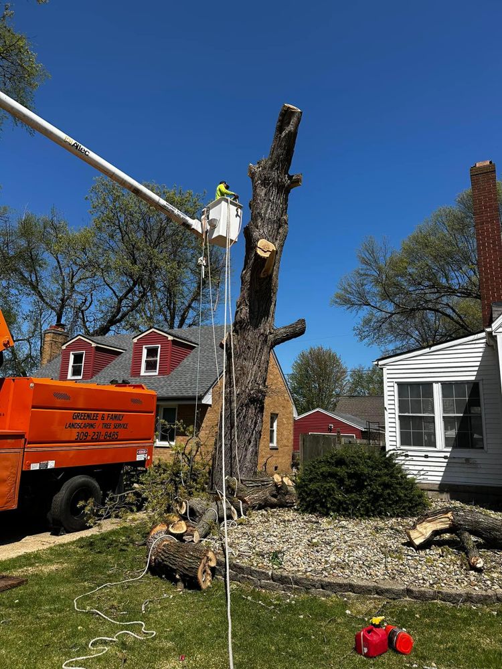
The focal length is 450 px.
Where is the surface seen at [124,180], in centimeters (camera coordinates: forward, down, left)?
(729, -250, 205)

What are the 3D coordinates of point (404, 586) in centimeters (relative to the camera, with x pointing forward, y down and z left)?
(455, 254, -155)

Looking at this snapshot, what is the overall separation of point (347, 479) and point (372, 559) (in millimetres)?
2211

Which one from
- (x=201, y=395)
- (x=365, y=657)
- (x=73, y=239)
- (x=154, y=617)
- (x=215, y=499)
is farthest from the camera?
(x=73, y=239)

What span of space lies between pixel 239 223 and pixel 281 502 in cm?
481

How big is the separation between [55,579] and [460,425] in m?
8.94

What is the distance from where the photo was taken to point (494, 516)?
820 cm

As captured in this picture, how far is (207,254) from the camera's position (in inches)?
311

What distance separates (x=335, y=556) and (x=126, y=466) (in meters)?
5.66

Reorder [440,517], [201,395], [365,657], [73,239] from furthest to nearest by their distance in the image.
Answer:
[73,239] > [201,395] > [440,517] > [365,657]

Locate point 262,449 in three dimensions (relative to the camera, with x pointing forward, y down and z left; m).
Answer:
(18.44, 4.72, -0.45)

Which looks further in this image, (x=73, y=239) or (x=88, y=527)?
(x=73, y=239)

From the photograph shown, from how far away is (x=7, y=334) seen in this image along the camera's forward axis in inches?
291

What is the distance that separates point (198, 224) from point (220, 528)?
4.82 metres

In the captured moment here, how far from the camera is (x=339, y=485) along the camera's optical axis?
7504 millimetres

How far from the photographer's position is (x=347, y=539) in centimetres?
593

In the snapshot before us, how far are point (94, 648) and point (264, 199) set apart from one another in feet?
22.7

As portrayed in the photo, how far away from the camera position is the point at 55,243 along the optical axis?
30.8 m

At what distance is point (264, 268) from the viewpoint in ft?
24.7

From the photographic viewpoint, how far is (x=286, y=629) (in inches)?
153

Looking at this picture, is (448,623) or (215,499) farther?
(215,499)

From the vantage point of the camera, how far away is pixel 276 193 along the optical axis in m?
8.23
